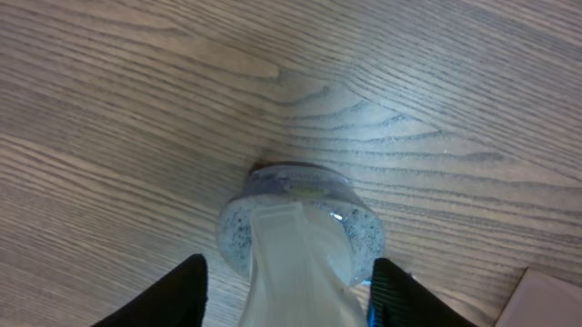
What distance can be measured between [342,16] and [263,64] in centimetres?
6.8

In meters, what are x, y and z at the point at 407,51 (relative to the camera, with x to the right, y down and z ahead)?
(0.087, -0.085, 0.221)

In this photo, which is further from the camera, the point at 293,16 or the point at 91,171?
the point at 91,171

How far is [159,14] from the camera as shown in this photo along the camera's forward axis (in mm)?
220

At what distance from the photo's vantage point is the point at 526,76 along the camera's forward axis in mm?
222

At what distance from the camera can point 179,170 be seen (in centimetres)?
23.9

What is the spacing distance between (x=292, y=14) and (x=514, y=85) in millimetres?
177

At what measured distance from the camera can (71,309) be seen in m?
0.259

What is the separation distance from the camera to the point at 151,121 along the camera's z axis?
233 millimetres

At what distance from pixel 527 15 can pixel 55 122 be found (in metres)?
0.372

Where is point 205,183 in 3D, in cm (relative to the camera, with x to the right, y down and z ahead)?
(-7.1, 1.6, 24.0)

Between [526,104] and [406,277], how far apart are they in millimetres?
224

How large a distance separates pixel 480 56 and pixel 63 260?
1.243ft

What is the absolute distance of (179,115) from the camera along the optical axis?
232 millimetres

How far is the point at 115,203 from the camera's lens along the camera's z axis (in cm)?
24.4

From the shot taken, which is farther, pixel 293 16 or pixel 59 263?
pixel 59 263

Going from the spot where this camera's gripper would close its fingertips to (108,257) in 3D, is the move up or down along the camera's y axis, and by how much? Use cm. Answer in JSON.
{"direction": "down", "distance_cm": 4.6}

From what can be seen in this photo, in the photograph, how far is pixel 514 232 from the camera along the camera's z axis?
0.789ft

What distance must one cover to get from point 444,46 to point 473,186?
0.367 ft

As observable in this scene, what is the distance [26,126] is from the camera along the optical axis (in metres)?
0.236

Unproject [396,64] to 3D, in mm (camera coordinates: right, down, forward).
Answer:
(79, -76, 222)

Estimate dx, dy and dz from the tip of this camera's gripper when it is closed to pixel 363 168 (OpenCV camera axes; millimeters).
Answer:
(57, -31, 140)

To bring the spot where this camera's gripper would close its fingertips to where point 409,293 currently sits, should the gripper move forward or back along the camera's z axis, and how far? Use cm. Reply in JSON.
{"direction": "back", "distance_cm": 2.7}

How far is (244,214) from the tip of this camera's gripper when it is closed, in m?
0.048

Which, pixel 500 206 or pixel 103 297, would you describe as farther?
pixel 103 297
